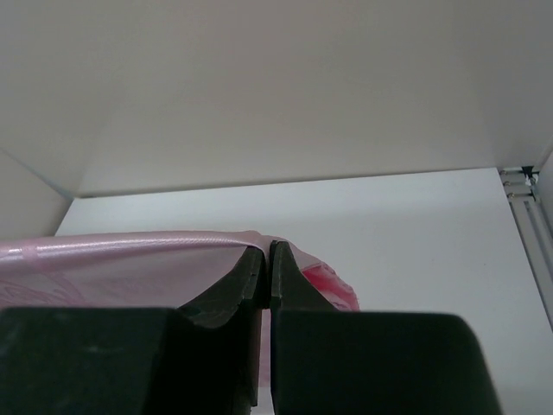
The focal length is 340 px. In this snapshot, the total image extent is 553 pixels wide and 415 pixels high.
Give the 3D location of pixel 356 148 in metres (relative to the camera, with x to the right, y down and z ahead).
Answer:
(0.147, -0.116, 0.693)

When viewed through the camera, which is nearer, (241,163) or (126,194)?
(241,163)

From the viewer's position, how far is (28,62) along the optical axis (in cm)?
57.9

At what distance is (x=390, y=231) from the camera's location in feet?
2.226

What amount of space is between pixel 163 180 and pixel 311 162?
383 millimetres

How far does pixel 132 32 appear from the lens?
512mm

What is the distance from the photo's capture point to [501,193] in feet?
2.191

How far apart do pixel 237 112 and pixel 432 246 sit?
448 millimetres

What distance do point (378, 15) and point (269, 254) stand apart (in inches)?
17.89

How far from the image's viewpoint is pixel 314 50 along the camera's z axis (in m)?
0.513

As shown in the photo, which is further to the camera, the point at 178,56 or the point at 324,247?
the point at 324,247

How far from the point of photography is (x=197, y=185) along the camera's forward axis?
864 millimetres

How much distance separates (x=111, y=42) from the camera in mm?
531

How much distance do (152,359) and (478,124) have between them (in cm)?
70.0

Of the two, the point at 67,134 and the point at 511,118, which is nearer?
the point at 511,118

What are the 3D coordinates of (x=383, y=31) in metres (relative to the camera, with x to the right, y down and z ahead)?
(0.141, -0.247, 0.478)

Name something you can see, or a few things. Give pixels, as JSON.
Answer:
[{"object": "cloth", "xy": [130, 260]}]

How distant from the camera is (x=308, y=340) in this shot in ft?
0.104
